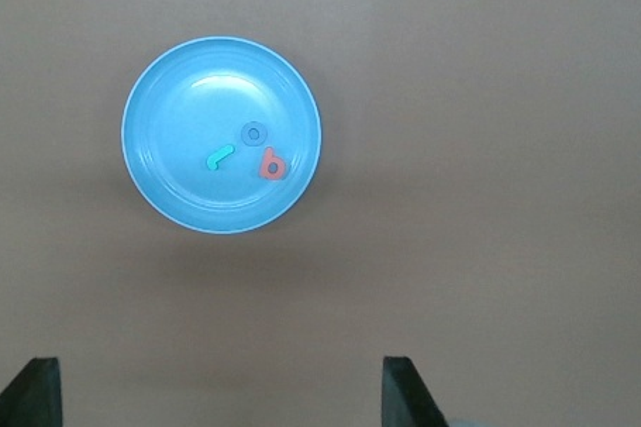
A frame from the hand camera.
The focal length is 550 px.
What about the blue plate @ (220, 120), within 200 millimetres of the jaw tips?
Nope.

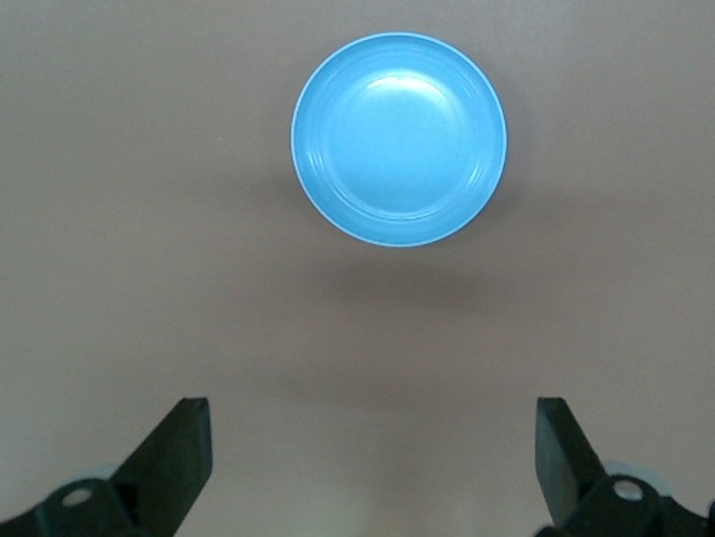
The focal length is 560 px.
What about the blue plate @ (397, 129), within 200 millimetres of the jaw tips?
Nope.

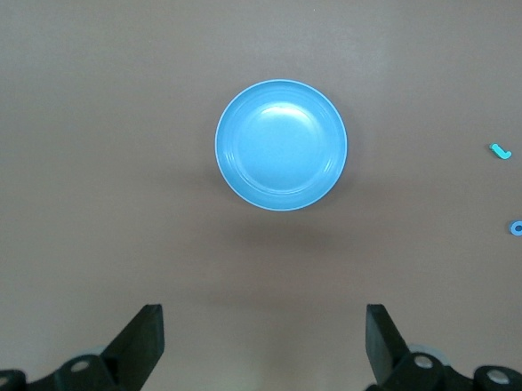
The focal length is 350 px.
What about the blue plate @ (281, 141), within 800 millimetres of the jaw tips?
Yep.

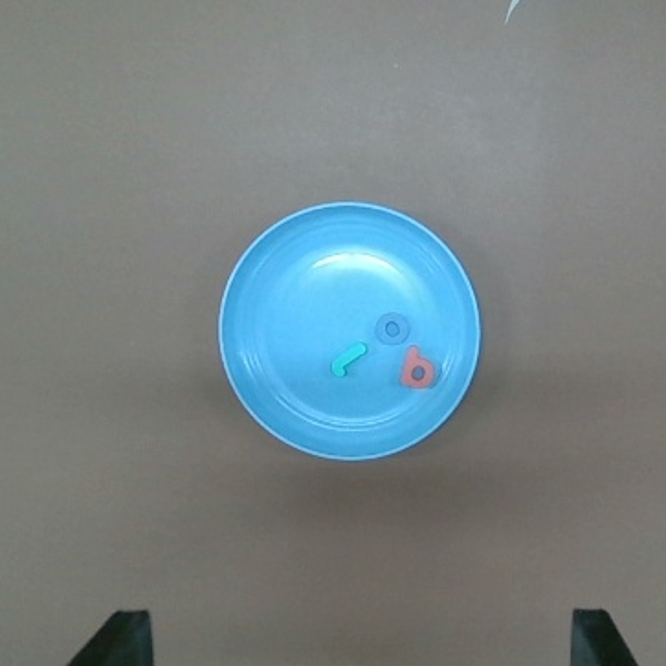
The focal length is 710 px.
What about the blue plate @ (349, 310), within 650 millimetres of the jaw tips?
Yep.

